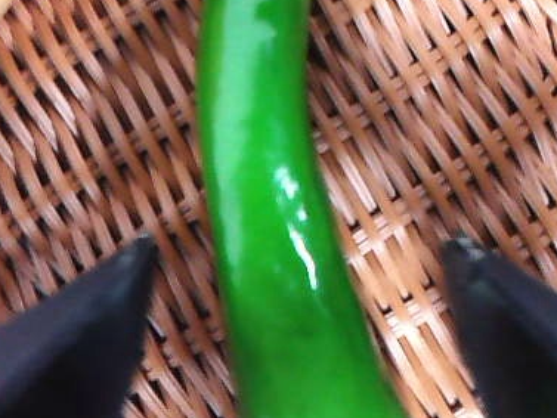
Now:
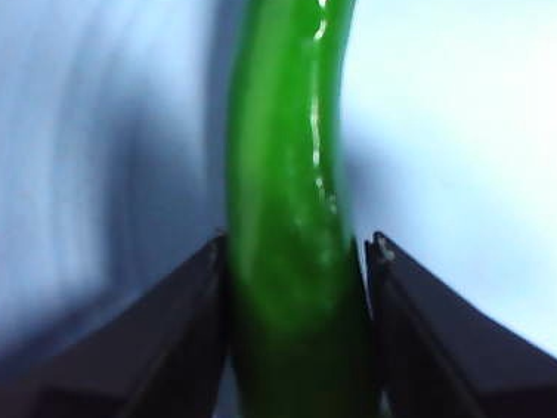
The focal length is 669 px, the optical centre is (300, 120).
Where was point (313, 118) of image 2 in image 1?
moved
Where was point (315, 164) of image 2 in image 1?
moved
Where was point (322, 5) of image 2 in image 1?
moved
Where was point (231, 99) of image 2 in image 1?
moved
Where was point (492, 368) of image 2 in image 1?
on the gripper
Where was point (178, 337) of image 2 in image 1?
on the gripper
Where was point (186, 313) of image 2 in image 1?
on the gripper
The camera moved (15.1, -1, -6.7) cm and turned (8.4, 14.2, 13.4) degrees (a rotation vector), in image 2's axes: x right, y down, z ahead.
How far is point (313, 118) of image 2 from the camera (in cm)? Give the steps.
Match in image 1: it moved, so can't triangulate
Depth ≈ 12.2 cm
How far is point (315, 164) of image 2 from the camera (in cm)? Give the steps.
Match in image 1: it moved, so can't triangulate
Depth ≈ 11.9 cm
